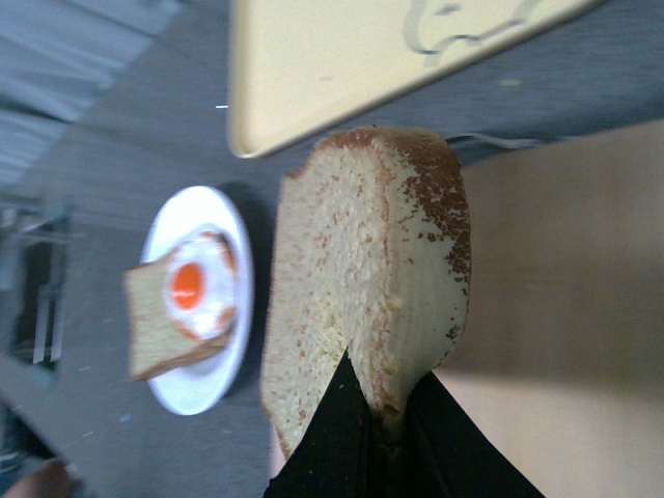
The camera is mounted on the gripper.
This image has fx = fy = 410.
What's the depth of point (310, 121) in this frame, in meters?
0.309 meters

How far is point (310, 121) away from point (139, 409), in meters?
0.402 meters

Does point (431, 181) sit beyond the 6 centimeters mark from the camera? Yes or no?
yes

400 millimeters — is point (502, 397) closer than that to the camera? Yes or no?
yes

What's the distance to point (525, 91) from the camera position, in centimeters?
20.0 centimeters

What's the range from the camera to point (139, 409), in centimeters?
49.3 centimeters

